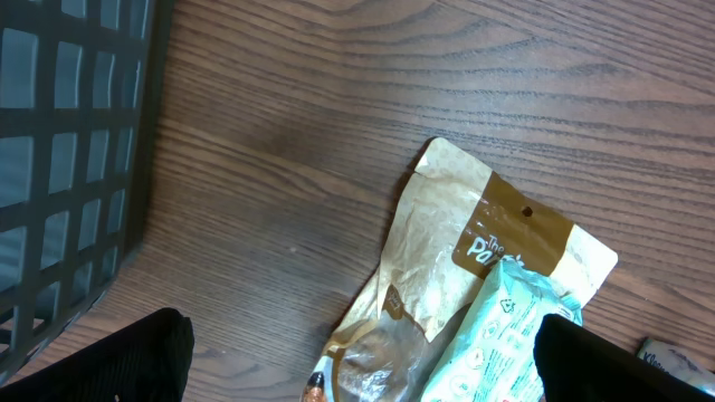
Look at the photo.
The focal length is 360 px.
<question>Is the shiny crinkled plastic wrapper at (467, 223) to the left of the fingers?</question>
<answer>No.</answer>
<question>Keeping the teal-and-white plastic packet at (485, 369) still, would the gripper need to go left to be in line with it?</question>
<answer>No.</answer>
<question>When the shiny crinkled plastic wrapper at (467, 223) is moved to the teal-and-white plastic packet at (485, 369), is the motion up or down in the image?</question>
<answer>Down.</answer>
